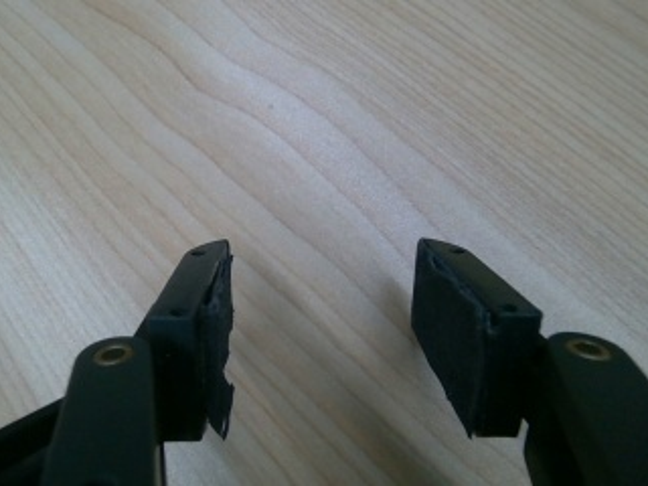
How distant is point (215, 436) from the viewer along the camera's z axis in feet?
0.343

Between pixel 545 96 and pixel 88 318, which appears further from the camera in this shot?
pixel 545 96

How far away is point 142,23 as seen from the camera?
14.2 centimetres

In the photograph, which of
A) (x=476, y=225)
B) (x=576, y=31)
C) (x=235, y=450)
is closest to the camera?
(x=235, y=450)

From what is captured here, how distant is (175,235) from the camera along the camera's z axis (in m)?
0.120

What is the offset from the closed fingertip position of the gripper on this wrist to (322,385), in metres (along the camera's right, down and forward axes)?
(0.000, 0.029, -0.003)

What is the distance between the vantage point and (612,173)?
13.1 cm

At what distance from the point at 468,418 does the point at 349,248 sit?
0.183 feet

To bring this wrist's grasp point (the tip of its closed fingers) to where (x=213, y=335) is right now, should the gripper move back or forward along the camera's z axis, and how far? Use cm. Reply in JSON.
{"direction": "back", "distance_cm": 3.8}

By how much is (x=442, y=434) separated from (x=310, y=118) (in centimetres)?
9.3

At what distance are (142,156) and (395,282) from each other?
0.268 feet

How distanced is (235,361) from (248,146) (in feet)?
0.202

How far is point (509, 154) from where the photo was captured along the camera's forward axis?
0.131 meters

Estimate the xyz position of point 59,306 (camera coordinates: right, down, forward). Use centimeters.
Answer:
(-7.1, 1.7, 11.2)

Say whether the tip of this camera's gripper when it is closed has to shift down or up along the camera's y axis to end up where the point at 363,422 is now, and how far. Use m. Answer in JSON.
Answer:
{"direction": "down", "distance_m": 0.037}

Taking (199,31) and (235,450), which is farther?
(199,31)

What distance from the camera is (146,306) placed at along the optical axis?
0.113 meters

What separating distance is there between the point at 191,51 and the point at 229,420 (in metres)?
0.112

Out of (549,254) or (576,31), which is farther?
(576,31)

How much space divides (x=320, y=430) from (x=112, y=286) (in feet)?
0.216

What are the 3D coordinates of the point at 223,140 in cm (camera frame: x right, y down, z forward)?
(-3.0, -3.1, 13.0)

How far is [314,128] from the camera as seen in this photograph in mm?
132

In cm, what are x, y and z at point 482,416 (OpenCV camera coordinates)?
(2.6, 2.8, 7.4)

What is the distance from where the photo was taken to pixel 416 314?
0.371 ft

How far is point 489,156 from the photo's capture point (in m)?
0.131

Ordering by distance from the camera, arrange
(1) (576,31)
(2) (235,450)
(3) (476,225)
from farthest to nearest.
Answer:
1. (1) (576,31)
2. (3) (476,225)
3. (2) (235,450)

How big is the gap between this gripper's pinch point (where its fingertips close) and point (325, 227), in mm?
14
